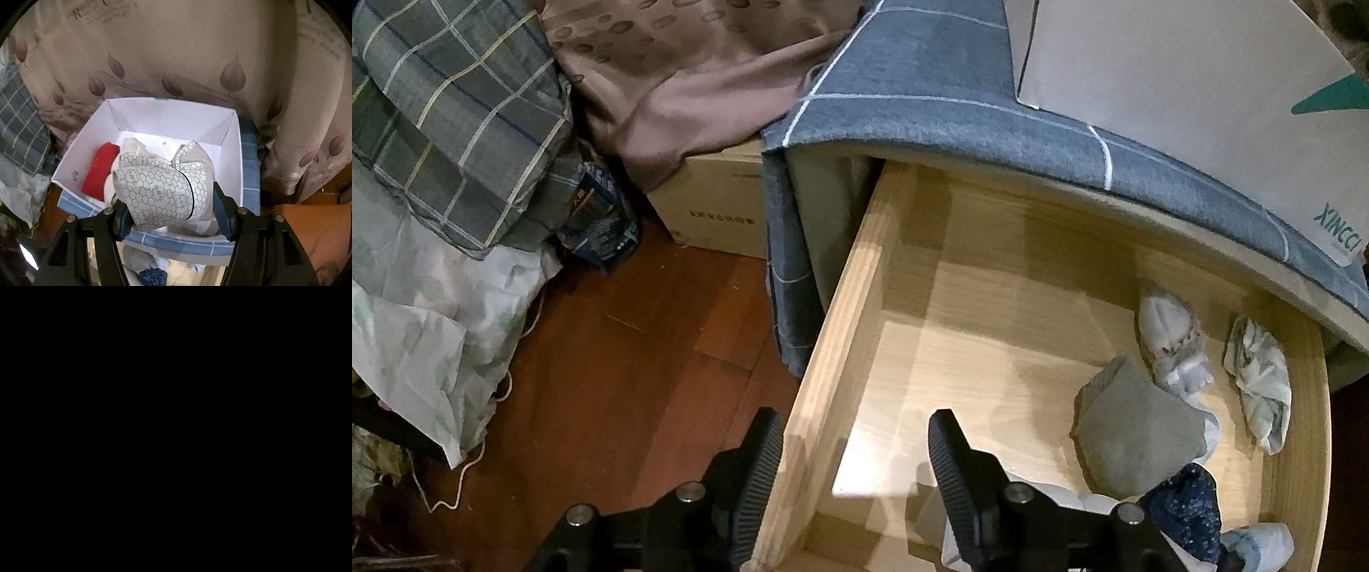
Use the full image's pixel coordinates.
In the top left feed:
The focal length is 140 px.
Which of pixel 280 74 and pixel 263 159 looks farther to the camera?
pixel 263 159

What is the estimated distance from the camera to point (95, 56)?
0.27 m

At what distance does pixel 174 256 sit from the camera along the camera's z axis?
0.19m

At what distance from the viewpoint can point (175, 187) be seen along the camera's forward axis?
8.9 centimetres

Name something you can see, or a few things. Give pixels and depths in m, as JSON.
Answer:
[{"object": "patterned underwear", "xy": [163, 189], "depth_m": 0.086}, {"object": "white box", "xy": [233, 158], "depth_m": 0.220}, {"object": "red garment", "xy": [99, 171], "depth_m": 0.250}]

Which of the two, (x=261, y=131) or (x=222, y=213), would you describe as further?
(x=261, y=131)

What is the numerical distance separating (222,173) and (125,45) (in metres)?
0.37

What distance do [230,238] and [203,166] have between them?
0.06 metres

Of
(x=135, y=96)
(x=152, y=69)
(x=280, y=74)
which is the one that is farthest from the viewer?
(x=135, y=96)

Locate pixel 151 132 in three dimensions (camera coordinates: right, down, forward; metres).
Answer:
(-0.065, -0.045, 0.361)

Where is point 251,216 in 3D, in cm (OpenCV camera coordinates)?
(4.6, 4.1, 6.6)

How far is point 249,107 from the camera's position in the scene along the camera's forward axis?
0.30m

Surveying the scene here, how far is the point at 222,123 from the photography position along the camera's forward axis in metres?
0.29

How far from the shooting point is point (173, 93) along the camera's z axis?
13.89 inches

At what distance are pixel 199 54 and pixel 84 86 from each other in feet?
1.33

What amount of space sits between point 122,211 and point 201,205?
0.06 meters

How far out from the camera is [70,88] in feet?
1.16

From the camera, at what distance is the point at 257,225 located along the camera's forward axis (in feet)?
0.19
